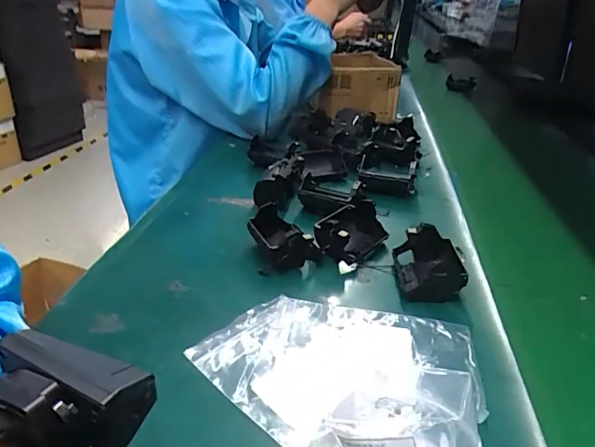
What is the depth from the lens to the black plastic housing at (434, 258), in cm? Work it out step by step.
Edge pixels: (430, 223), (430, 302)
True size parallel to the image plane ≈ 7.0 cm
Size in pixels = 302 - 223 = 79 px
Focal length ≈ 460 px
Depth = focal length × true size / size in pixels = 460 × 7.0 / 79 = 40.8 cm
